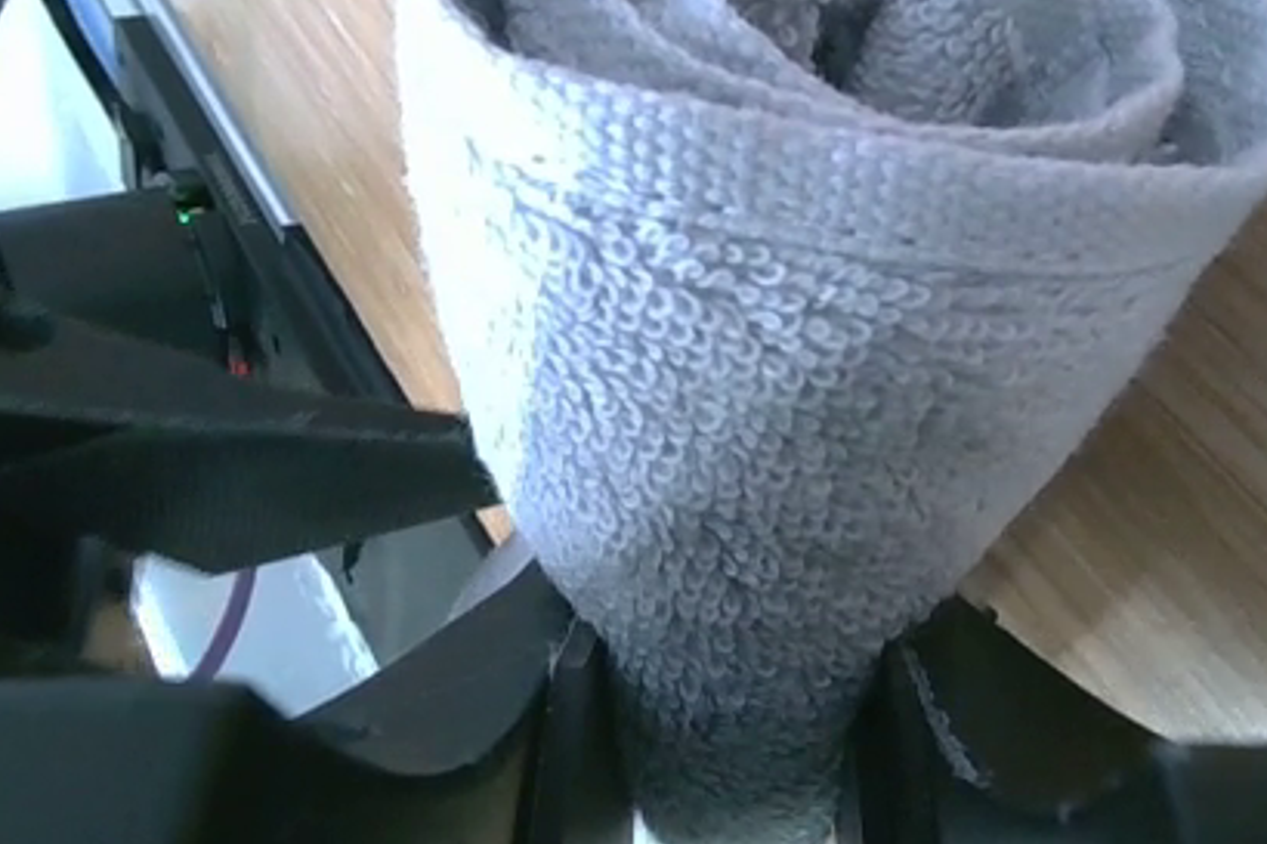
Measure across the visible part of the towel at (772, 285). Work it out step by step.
Real size ~ 5.4 cm
Edges: (396, 38), (1055, 471)
Size in the image = sqrt((1055 - 396)**2 + (471 - 38)**2) = 789 px
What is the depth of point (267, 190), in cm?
34.7
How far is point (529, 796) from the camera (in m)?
0.067
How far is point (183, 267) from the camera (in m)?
0.347
